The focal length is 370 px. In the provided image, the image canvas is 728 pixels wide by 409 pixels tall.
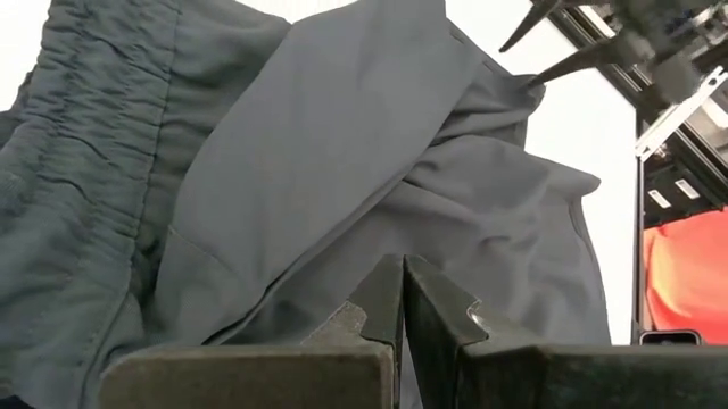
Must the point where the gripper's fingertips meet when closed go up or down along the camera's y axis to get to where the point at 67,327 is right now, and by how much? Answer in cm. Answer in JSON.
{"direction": "down", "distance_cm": 3.3}

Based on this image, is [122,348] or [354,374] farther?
[122,348]

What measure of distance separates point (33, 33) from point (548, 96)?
1.572ft

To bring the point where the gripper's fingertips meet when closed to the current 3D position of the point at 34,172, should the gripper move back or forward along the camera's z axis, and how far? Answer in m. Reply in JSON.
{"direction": "forward", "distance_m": 0.060}

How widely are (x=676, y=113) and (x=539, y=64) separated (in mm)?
221

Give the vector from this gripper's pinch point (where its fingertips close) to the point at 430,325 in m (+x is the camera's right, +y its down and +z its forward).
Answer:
(0.003, 0.005, -0.034)

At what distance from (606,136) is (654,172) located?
22.5 centimetres

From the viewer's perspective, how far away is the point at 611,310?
1.145ft

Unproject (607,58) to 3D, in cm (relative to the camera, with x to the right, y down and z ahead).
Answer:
(19.1, -11.9, 28.9)

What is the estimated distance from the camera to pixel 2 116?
0.176m

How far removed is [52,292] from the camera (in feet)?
0.523

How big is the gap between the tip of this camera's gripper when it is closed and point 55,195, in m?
0.169

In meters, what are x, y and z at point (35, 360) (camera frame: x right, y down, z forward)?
(-0.135, 0.062, 0.148)

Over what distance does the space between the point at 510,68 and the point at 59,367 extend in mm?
468

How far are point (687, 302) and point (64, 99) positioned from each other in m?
2.640

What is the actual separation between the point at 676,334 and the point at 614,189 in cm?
18.6

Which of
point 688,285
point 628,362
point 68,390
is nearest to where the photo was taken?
point 628,362

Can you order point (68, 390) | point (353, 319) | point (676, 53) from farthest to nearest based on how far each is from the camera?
1. point (676, 53)
2. point (68, 390)
3. point (353, 319)

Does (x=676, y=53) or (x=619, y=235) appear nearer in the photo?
(x=676, y=53)

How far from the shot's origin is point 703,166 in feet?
1.945

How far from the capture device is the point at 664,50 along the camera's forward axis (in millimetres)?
265

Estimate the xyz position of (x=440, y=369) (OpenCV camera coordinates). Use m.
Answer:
(0.014, 0.031, 0.069)

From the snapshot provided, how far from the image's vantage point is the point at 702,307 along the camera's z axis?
1.901 metres

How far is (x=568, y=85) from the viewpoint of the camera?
19.31 inches

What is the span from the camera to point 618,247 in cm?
39.9

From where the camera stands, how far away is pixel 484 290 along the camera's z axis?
0.254 m

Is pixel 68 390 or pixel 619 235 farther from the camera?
pixel 619 235
